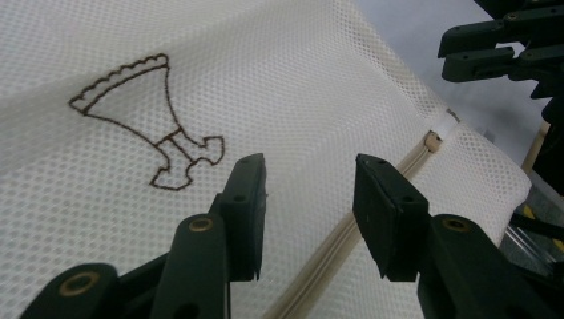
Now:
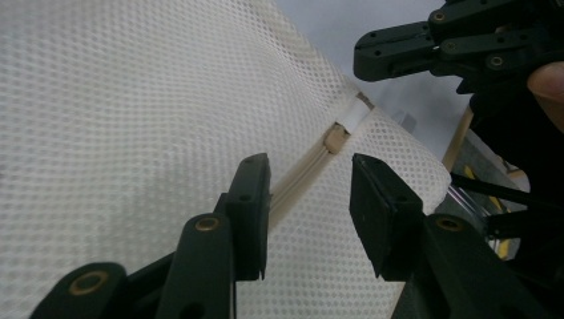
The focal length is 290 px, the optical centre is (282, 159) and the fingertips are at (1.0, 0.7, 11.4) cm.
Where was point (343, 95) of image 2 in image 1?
[436, 109]
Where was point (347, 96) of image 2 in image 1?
[439, 110]
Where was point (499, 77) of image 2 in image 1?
out of view
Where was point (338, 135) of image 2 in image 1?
[434, 139]
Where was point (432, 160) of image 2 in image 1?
[515, 164]
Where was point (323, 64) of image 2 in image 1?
[420, 85]
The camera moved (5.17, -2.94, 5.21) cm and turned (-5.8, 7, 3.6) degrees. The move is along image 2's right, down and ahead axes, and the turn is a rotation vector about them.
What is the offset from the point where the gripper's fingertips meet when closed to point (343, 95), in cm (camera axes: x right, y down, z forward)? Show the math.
Match in image 1: (436, 109)
Lens distortion: small
Corrected for the turn = (436, 109) rotated by (5.8, -7, -3.6) degrees = (392, 73)
Parallax in x = 392 - 343 = 49 px
Pixels from centre = 392 - 282 = 110 px
Depth = (focal length * move right - pixels from centre * move ahead) / parallax = (290 * 5.17 - 110 * 5.21) / 49 = (1499.3 - 573.1) / 49 = 926.2 / 49 = 18.9 cm
Right of the camera = (x - centre x) * depth / focal length = (343 - 282) * 18.9 / 290 = 4.0 cm
Down from the camera = (y - centre y) * depth / focal length = (95 - 159) * 18.9 / 290 = -4.2 cm
From the fingertips = (right, down, depth) - fingertips = (4.0, -4.2, 18.9) - (1.0, 0.7, 11.4) = (3.0, -4.9, 7.5) cm
Would the fingertips close on that exact spot? no
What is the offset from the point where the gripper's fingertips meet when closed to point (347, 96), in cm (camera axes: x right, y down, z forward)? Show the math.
Match in image 1: (439, 110)
Lens distortion: small
Corrected for the turn = (439, 110) rotated by (5.8, -7, -3.6) degrees = (395, 74)
Parallax in x = 395 - 347 = 48 px
Pixels from centre = 395 - 282 = 113 px
Depth = (focal length * move right - pixels from centre * move ahead) / parallax = (290 * 5.17 - 113 * 5.21) / 48 = (1499.3 - 588.73) / 48 = 910.57 / 48 = 19.0 cm
Right of the camera = (x - centre x) * depth / focal length = (347 - 282) * 19.0 / 290 = 4.3 cm
Down from the camera = (y - centre y) * depth / focal length = (96 - 159) * 19.0 / 290 = -4.1 cm
From the fingertips = (right, down, depth) - fingertips = (4.3, -4.1, 19.0) - (1.0, 0.7, 11.4) = (3.3, -4.8, 7.6) cm
Would the fingertips close on that exact spot? no
